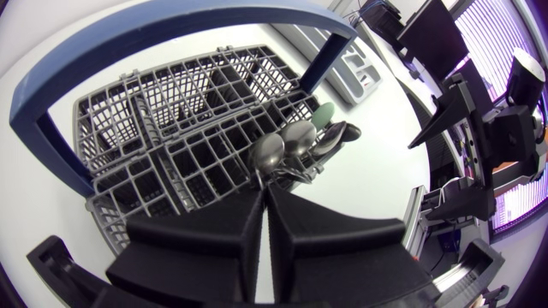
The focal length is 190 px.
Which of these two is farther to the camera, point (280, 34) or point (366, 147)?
point (280, 34)

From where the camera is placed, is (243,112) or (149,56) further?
(149,56)

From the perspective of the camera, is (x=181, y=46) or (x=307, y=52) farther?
(x=307, y=52)

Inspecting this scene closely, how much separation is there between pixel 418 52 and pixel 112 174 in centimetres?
148.0

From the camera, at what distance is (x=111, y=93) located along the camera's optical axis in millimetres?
119

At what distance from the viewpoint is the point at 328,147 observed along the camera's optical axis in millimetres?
153

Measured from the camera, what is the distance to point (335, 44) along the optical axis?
14.1 centimetres

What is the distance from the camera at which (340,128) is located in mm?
149

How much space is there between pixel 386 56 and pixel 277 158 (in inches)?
43.66

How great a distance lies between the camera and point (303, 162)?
6.31 inches

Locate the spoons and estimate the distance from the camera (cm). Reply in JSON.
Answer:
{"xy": [279, 146], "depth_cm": 12.0}

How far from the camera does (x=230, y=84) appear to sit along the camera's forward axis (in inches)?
6.43

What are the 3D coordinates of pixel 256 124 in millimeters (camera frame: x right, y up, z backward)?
(-8, 12, -155)

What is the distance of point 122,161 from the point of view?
0.101 m

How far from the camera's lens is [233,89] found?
0.163 m

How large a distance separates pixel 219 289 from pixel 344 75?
52.4cm

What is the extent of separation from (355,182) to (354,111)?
0.184 metres

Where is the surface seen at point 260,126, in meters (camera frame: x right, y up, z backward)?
(-0.005, 0.011, -0.166)
